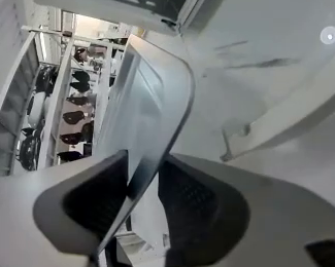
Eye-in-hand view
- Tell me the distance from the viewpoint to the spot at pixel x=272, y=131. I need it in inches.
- 3.9 in
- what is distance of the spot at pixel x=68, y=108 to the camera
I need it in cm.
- 166.2 cm
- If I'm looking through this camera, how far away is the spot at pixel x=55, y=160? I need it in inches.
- 57.9 in
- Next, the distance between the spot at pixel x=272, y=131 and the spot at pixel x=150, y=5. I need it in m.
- 0.257 m
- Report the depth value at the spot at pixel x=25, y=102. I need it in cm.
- 133.5 cm
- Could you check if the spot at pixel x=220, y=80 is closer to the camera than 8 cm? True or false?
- false
